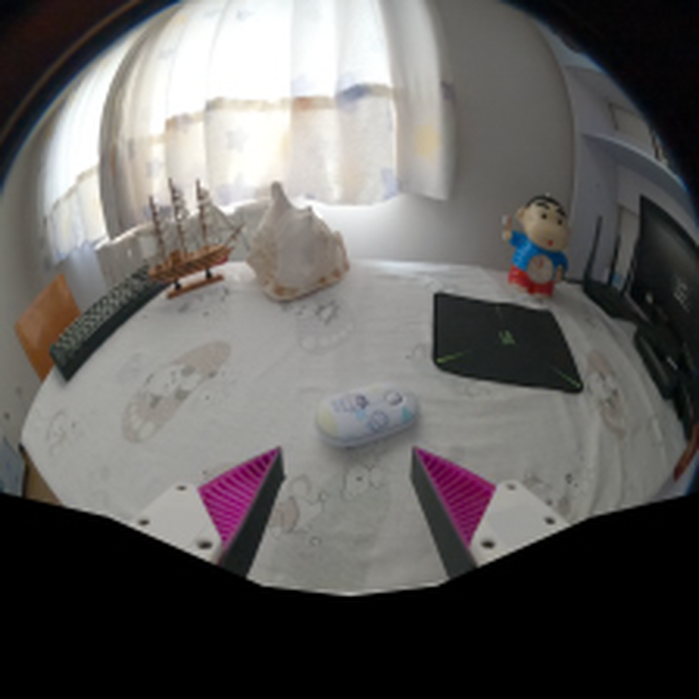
1. is the camera less than 100 centimeters away from the spot at (519, 238)
Reply YES or NO.
YES
2. Using depth, how far is the spot at (519, 238) from the spot at (410, 276)?
I get 26.3 centimeters.
3. Can you tell me whether the spot at (360, 157) or the spot at (157, 466) is closer to the camera?
The spot at (157, 466) is closer.
4. Report the depth value at the spot at (535, 519).
Somewhere near 6.5 centimeters.
